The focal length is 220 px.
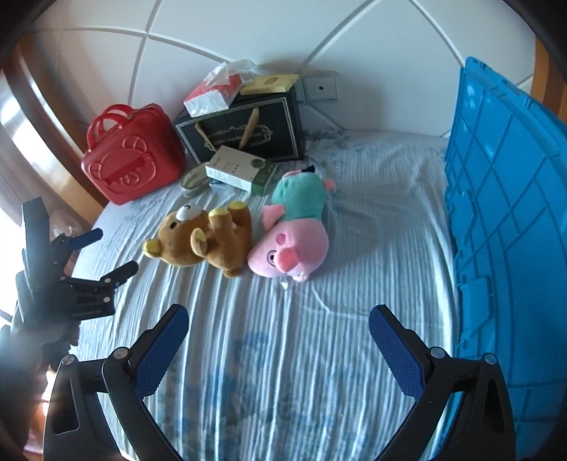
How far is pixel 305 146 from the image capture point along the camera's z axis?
1.672 feet

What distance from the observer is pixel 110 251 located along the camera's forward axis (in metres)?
0.500

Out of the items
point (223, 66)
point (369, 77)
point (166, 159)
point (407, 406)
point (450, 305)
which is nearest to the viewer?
point (407, 406)

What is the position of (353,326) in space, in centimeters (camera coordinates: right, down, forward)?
(10.9, 12.3, 29.4)

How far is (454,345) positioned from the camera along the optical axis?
0.224m

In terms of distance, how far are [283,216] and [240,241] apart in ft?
0.258

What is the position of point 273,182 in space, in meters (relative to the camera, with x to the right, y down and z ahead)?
(-0.014, -0.132, 0.472)

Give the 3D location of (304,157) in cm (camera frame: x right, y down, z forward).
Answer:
(6.0, -20.6, 49.8)

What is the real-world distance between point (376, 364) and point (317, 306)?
5.13 inches

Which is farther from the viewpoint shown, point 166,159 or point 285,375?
point 166,159

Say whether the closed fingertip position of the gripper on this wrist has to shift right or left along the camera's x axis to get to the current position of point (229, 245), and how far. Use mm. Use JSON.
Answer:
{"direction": "left", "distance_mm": 76}

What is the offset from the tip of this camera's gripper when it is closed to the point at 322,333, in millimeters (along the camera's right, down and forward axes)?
(63, 97, 170)

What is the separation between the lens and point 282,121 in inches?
15.96

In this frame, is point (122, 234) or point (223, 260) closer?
point (223, 260)

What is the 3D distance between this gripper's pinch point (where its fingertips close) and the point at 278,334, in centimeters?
20.9

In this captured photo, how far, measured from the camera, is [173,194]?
0.544m

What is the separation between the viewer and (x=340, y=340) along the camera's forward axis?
0.944 ft

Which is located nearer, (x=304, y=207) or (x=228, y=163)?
(x=304, y=207)

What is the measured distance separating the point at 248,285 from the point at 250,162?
260mm

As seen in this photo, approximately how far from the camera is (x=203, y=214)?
354 mm

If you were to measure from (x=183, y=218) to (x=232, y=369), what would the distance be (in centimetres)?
25.6

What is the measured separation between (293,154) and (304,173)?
0.156 m

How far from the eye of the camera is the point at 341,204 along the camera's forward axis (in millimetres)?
407

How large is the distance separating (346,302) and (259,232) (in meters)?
0.202

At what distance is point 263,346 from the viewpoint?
1.006 feet

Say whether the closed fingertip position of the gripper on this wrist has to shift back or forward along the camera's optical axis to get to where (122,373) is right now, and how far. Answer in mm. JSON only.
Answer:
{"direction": "back", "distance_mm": 75}

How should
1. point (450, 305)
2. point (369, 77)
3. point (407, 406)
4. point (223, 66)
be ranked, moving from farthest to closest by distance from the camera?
point (369, 77) → point (223, 66) → point (450, 305) → point (407, 406)
